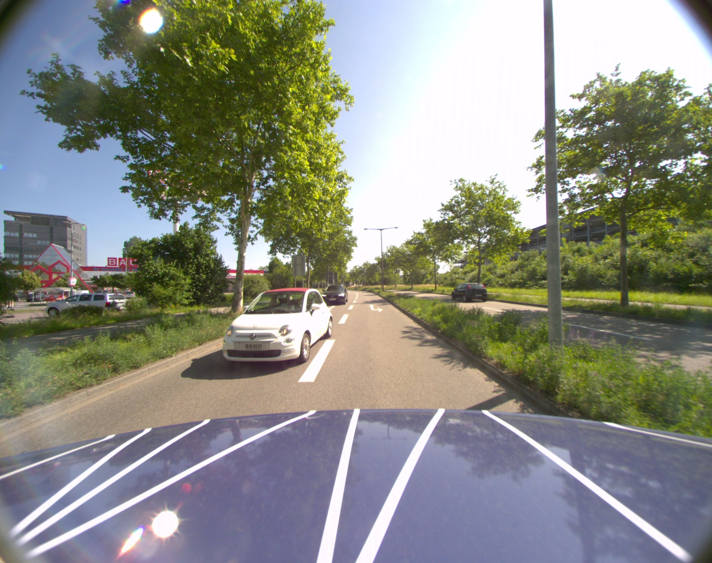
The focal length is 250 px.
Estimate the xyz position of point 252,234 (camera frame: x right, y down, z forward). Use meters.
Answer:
(-6.60, -3.13, 15.73)

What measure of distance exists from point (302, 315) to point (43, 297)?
55184mm

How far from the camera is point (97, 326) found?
11.2 meters

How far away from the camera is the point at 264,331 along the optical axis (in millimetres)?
4726

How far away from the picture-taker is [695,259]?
18883 mm

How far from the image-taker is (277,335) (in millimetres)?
4642

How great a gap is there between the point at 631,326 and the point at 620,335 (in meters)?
2.29

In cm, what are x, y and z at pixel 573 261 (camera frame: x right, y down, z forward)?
(2566, -272, 2974)

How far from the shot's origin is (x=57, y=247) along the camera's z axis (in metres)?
69.1

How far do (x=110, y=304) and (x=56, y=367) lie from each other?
780 inches

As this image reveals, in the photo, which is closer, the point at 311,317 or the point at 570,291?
the point at 311,317

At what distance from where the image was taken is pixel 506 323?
253 inches

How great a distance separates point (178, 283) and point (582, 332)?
71.7 ft

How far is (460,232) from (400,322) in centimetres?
1888

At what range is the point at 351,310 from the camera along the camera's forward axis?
16.2m

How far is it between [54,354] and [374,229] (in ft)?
117

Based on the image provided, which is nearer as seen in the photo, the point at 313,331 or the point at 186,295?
the point at 313,331

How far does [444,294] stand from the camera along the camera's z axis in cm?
3164

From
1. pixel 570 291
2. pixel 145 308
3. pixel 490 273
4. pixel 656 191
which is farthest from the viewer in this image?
pixel 490 273

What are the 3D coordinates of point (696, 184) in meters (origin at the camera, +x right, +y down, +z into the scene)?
(11.95, -3.52, 8.81)

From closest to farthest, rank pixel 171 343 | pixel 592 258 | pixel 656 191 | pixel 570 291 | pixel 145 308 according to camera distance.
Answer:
pixel 171 343 → pixel 656 191 → pixel 145 308 → pixel 570 291 → pixel 592 258

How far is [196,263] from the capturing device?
1867 cm

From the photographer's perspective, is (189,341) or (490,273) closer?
(189,341)
